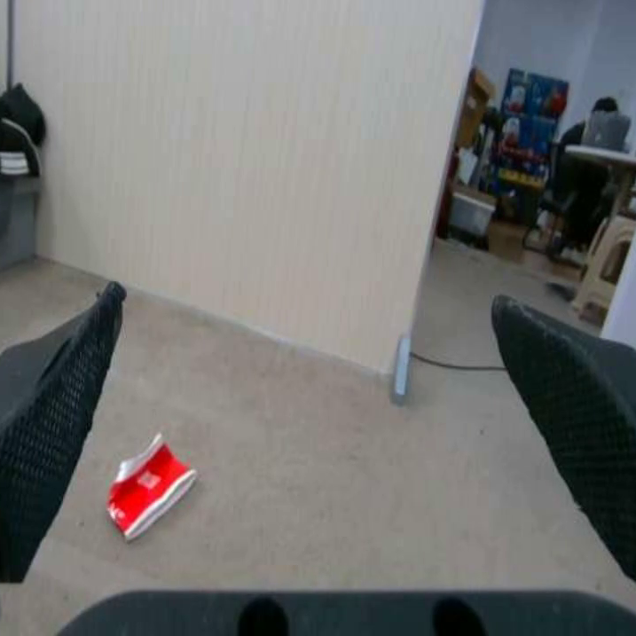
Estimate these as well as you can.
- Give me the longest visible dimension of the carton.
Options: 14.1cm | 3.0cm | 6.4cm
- 14.1cm
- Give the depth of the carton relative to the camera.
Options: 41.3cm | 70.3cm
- 70.3cm
